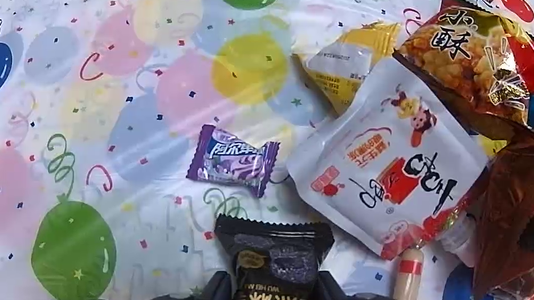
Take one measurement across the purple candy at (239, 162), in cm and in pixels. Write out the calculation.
Physical size ≈ 4.0 cm
Edges: (195, 151), (272, 171)
Size in the image = √((272 - 195)² + (171 - 151)²) = 80 px
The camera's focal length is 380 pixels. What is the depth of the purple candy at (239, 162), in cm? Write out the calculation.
Depth = focal length · physical size / size in the image = 380 · 4.0 / 80 = 19.0 cm
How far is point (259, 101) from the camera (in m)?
0.20
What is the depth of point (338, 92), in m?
0.19
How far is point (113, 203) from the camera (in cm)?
17.7
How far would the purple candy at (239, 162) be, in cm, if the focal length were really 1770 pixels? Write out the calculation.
Depth = focal length · physical size / size in the image = 1770 · 4.0 / 80 = 88.5 cm
